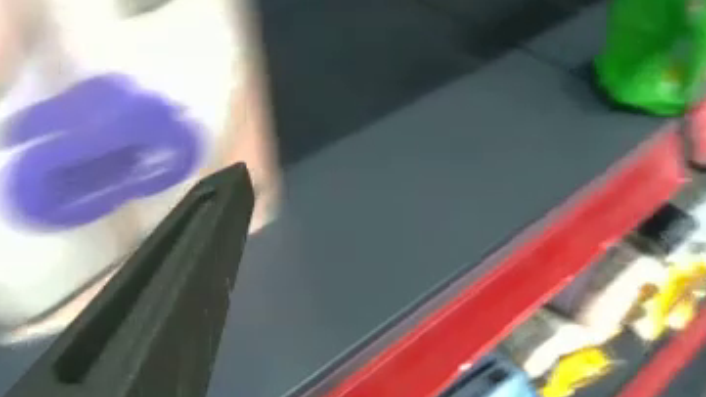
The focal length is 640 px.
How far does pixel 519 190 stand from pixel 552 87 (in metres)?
0.122

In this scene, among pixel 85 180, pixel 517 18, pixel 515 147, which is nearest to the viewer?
pixel 85 180

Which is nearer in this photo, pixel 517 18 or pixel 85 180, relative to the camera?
pixel 85 180

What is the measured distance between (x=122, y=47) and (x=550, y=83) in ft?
0.984

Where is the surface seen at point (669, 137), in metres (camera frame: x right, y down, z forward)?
(0.209, -0.040, 0.402)

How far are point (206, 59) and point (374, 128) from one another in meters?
0.167

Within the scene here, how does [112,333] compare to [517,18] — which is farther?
[517,18]

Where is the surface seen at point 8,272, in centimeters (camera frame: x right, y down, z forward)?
(-15.1, 3.4, 31.2)

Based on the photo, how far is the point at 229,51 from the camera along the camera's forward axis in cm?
29.6

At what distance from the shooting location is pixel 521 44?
0.504 meters

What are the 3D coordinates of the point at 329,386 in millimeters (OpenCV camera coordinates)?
(-10, 85, 293)

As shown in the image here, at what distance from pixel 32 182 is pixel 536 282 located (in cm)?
24.9

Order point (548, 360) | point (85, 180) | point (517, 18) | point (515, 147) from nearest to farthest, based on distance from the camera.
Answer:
point (85, 180) → point (515, 147) → point (517, 18) → point (548, 360)

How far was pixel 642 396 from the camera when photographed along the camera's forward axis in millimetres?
721

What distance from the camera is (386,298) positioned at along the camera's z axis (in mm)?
321

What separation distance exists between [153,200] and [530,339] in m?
0.526

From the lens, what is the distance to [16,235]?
0.301 meters

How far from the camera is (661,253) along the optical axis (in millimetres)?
746

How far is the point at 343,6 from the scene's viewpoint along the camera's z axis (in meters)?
0.587

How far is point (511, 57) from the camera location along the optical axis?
1.608ft

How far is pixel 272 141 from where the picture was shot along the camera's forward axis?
439 millimetres

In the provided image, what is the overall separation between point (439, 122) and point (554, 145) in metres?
0.080

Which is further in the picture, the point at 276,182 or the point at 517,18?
the point at 517,18
